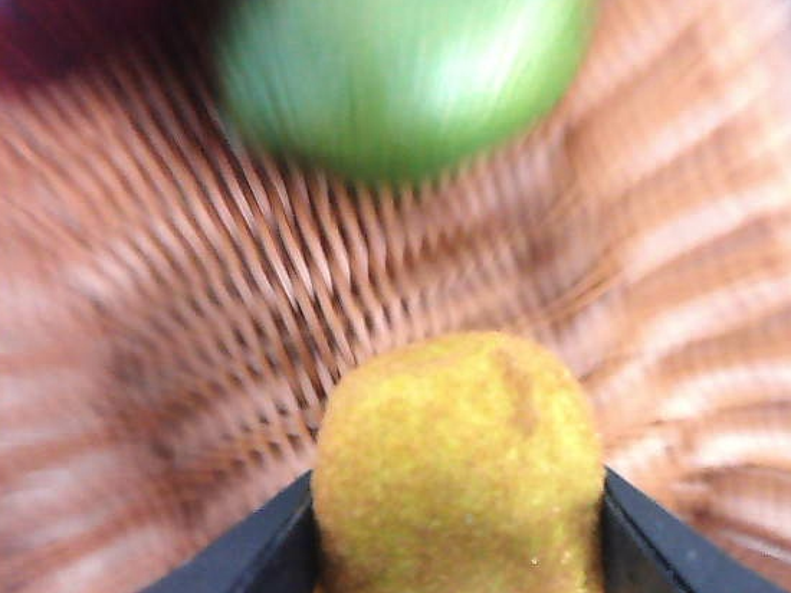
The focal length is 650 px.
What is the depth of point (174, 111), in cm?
17.8
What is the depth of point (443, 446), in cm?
10.4
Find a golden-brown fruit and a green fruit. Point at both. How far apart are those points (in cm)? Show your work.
Golden-brown fruit: pixel (458, 503), depth ≈ 10.0 cm
Green fruit: pixel (397, 69), depth ≈ 13.4 cm
Difference in the image plane ≈ 8.1 cm
Depth difference = 13.4 - 10.0 = 3.4 cm
Total distance = √(difference in the image plane² + depth difference²) = √(8.1² + 3.4²) = 8.8 cm
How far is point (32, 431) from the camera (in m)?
0.150
